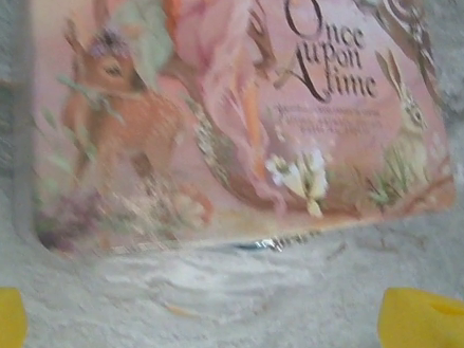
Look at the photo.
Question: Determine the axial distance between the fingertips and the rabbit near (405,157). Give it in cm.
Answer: About 14.4 cm along the axis.

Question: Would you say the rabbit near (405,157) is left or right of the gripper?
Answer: Right, I think.

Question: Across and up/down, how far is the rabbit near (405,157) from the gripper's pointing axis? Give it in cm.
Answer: You'd move 11.6 cm right and 3.0 cm down.

